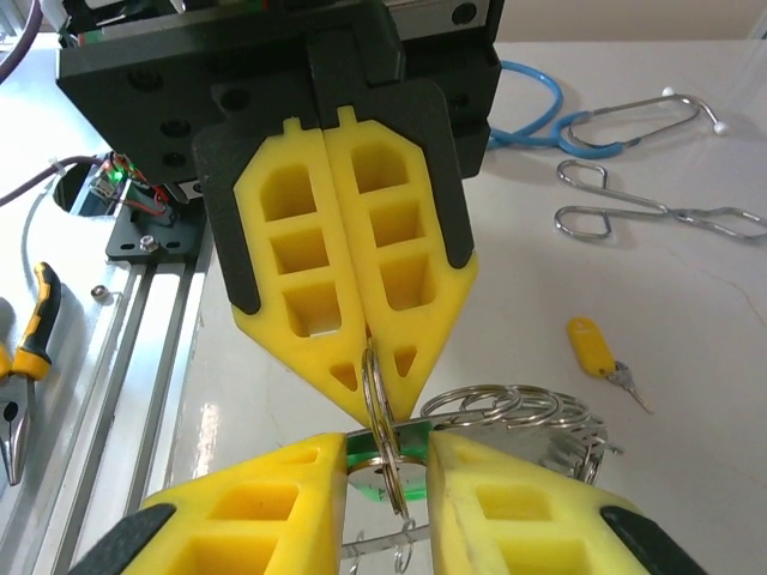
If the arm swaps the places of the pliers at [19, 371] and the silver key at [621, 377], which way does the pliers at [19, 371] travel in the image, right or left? right
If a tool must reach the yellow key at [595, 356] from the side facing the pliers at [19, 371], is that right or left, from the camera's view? left
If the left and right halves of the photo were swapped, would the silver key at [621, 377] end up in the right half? no
